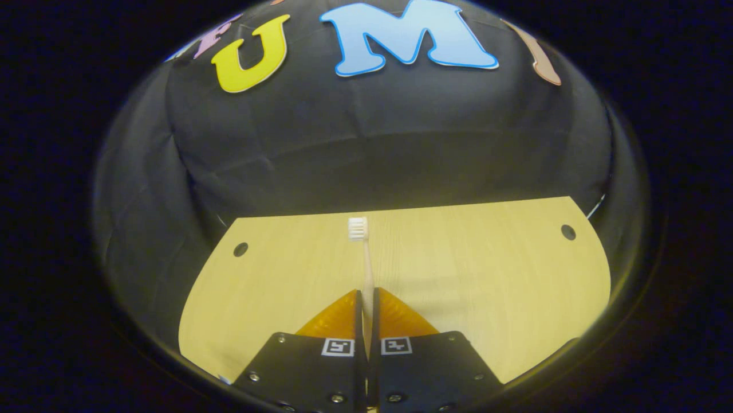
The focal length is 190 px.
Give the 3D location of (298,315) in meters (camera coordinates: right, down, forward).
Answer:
(-0.120, 0.205, 0.255)

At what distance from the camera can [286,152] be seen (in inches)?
18.03

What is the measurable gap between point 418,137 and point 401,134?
0.122ft

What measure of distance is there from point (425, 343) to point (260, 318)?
1.106 ft

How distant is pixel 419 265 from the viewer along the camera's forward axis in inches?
11.88

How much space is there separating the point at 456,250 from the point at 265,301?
0.389 metres

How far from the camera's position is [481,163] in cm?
35.8

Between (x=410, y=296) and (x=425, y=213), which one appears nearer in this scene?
(x=410, y=296)

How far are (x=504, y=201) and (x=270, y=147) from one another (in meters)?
0.694

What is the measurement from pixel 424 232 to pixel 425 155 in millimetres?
192

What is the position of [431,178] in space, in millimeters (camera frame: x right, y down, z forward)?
(153, -88, 414)

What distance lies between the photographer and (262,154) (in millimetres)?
480

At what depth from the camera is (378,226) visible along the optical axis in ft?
1.344

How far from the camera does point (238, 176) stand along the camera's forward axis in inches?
22.24

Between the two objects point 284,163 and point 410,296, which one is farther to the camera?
point 284,163

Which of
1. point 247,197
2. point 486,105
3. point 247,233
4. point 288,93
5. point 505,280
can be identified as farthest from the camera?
point 247,197

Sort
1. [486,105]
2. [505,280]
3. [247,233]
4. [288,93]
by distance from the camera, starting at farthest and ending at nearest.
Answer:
[247,233], [288,93], [486,105], [505,280]

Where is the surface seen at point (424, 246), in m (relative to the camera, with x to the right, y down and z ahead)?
(0.110, 0.078, 0.334)

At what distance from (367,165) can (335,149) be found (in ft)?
0.295

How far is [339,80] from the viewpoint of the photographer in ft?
0.987

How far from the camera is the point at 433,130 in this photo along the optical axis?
0.337 meters

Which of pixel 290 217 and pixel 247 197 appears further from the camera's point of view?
pixel 247 197

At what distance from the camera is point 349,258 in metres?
0.348
